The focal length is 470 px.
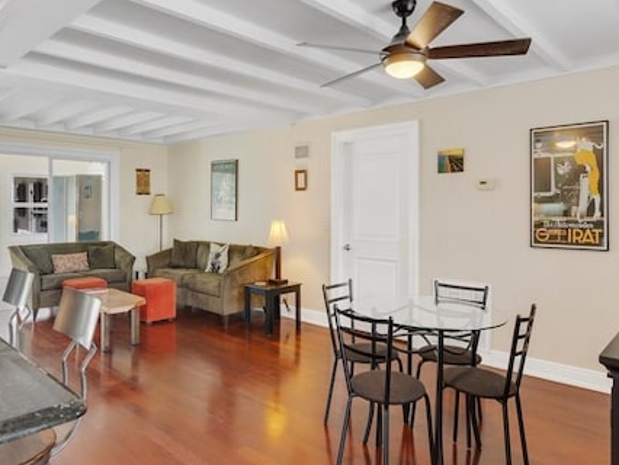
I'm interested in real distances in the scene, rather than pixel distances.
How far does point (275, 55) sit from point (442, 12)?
1.69m

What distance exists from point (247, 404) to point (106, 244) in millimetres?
4344

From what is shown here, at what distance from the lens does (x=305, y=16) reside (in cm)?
275

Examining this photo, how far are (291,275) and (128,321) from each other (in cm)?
204

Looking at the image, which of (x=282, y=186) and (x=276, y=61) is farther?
(x=282, y=186)

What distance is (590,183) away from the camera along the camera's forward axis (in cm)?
363

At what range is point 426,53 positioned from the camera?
96.6 inches

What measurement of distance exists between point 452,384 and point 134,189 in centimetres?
615

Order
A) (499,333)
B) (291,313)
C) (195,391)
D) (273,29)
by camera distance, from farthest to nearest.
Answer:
(291,313)
(499,333)
(195,391)
(273,29)

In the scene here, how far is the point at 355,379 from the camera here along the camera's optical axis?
8.53 feet

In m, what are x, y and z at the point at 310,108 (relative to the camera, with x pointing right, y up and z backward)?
(0.00, 1.35, -5.00)

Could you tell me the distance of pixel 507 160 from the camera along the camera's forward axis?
4028mm

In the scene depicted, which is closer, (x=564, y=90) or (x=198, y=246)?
(x=564, y=90)

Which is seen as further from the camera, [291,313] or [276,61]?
[291,313]

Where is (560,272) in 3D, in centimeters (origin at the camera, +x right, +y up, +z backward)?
(197, -31, -383)

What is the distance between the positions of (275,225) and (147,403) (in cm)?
264

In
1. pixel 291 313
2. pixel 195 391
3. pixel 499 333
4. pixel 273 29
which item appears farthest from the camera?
pixel 291 313

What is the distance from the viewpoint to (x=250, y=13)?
2673 millimetres

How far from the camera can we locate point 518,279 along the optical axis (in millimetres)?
4029

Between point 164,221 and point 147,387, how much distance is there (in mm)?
4588

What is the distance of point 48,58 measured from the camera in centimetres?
332

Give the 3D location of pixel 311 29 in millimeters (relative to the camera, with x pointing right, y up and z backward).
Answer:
(11, 1314, -2950)

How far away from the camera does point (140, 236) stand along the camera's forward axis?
7421mm
